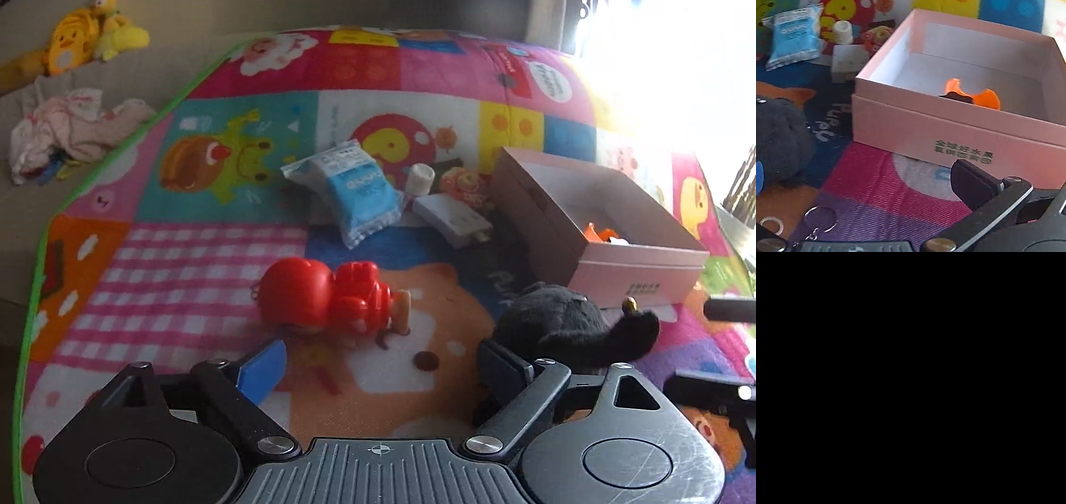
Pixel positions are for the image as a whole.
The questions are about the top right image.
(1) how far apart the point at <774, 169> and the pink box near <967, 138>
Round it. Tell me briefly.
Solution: Approximately 15 cm.
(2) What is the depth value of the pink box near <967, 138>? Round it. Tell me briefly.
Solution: 22 cm.
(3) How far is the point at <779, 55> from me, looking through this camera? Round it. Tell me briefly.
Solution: Close to 35 cm.
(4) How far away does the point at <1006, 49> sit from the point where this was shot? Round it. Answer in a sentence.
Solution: Its depth is about 36 cm.
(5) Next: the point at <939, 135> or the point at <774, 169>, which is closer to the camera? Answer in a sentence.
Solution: That would be the point at <774, 169>.
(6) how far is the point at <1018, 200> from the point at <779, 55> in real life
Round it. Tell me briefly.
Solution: approx 36 cm
